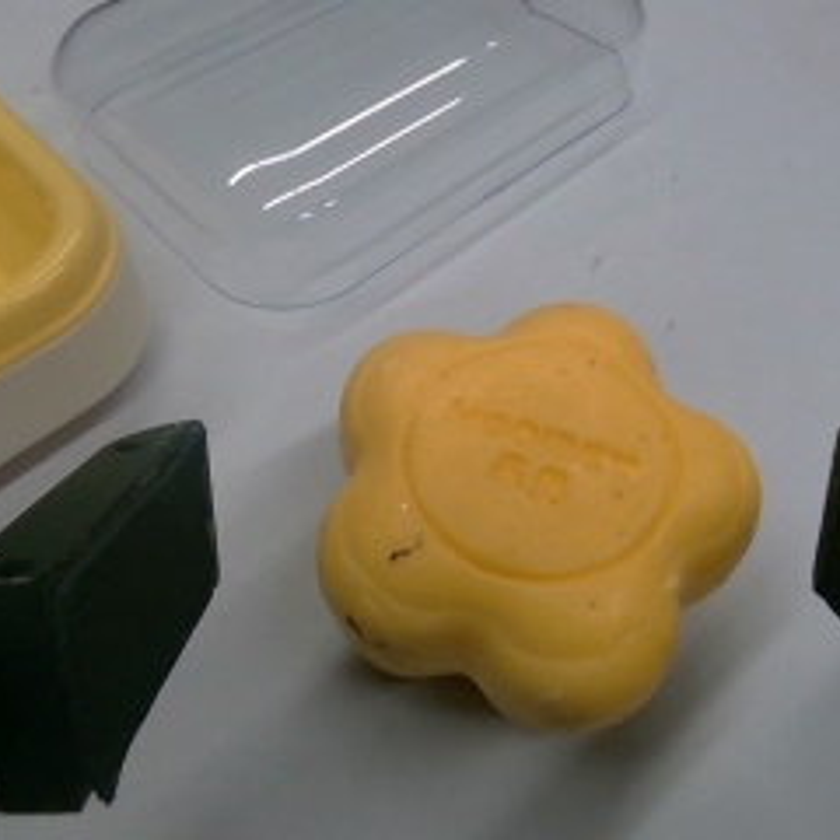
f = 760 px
The flower-shaped yellow soap: how wide, in m?
=> approx. 0.057 meters
Roughly how far is the lid located at (309, 127) from the flower-shaped yellow soap located at (547, 505) in the actual scene, in m?
=> approx. 0.134 meters
